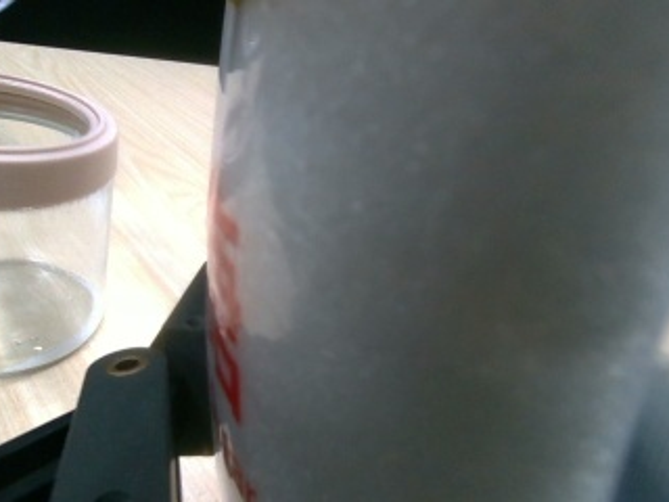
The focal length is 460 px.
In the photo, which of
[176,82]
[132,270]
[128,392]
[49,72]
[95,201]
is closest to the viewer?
[128,392]

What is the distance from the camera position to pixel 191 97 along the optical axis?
51.1 centimetres

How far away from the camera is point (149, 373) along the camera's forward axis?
7.2 centimetres

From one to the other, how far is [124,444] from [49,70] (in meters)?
0.515

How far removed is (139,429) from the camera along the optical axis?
0.196ft

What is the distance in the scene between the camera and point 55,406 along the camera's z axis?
0.548 ft

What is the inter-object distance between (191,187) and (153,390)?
0.292 m

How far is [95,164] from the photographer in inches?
5.82

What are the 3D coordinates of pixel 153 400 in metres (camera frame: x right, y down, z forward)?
(-0.027, 0.022, 0.066)

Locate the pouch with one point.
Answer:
[479,252]

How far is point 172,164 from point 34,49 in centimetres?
27.7

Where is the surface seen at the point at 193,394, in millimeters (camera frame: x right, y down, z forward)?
(-24, 24, 77)

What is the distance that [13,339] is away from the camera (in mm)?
159

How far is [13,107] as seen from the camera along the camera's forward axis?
17.0 cm

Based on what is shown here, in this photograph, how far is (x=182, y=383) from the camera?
7.7 cm

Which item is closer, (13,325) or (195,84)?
(13,325)

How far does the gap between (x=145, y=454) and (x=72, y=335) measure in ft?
0.483

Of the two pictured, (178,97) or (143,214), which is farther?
(178,97)
